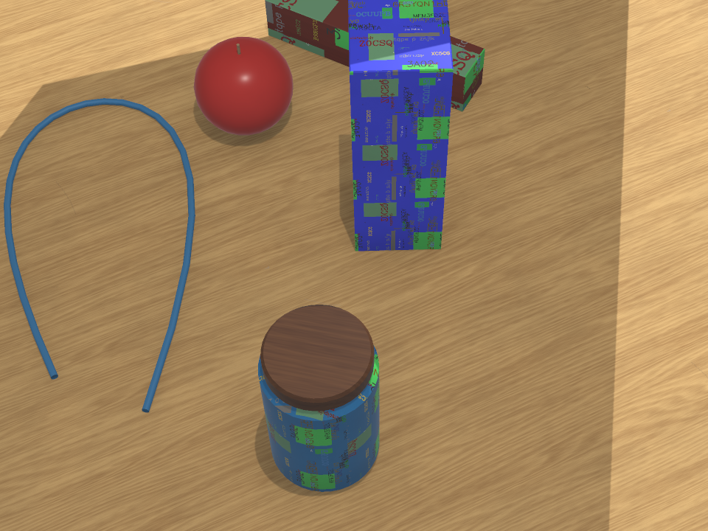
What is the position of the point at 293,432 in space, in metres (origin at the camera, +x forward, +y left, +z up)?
(0.768, 0.039, -0.108)

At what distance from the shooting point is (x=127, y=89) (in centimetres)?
106.6

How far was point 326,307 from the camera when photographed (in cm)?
77.0

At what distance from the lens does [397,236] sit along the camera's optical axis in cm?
94.3

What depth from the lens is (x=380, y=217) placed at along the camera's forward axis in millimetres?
922

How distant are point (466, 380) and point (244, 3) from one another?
452mm

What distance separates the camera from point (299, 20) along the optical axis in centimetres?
106.2

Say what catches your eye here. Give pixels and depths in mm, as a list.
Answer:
- box (399, 121): 831 mm

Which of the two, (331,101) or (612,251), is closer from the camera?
(612,251)

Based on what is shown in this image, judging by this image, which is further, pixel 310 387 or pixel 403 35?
pixel 403 35

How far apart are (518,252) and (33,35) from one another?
1.645 feet

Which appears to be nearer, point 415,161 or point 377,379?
point 377,379

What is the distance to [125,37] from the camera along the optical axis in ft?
3.624

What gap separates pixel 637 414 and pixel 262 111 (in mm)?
387

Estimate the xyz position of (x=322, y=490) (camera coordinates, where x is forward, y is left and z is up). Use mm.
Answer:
(832, 22, -157)

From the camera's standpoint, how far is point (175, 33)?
3.628 feet

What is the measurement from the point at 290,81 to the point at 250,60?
1.70 inches

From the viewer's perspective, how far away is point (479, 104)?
3.438ft
